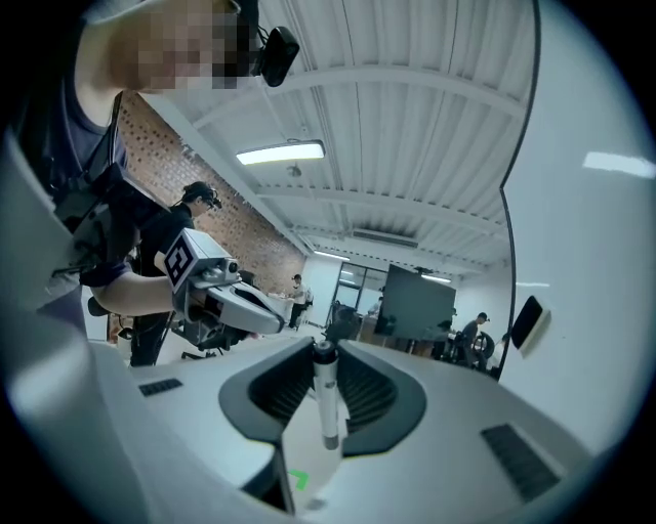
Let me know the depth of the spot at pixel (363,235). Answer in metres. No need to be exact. 3.20 metres
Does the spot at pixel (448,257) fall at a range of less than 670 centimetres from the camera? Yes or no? yes
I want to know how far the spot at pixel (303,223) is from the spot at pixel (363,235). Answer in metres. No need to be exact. 1.74 metres
